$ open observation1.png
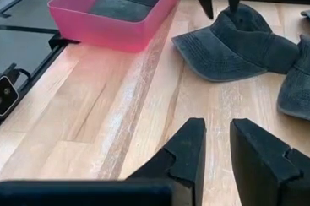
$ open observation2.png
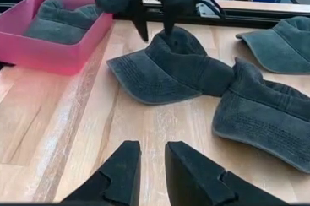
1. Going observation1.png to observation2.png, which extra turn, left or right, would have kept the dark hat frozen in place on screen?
Left.
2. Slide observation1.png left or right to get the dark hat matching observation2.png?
Left.
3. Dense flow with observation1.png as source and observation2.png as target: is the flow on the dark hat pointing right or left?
Left.
